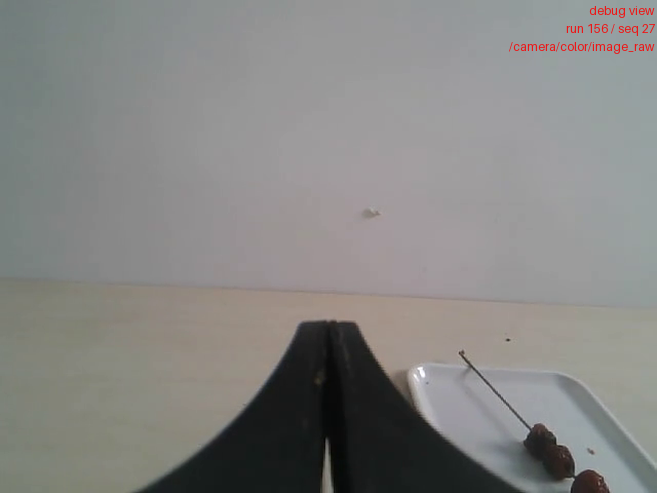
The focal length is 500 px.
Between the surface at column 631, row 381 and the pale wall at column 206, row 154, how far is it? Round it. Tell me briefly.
About 57 centimetres.
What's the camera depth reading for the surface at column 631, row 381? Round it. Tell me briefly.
About 58 centimetres.
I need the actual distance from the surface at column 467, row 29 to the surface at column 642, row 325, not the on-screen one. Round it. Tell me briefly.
It's about 48 centimetres.
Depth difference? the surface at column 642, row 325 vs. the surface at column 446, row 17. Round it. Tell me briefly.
Depth difference is 10 centimetres.
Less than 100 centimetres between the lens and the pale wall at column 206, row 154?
Yes
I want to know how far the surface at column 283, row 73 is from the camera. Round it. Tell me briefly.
That's 63 centimetres.
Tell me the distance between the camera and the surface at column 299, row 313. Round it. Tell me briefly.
About 67 centimetres from the camera.
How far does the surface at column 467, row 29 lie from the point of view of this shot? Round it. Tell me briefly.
It's about 63 centimetres away.
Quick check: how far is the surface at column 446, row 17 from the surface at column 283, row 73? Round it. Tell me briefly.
Roughly 21 centimetres in a straight line.
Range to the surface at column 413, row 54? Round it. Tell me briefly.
Close to 64 centimetres.
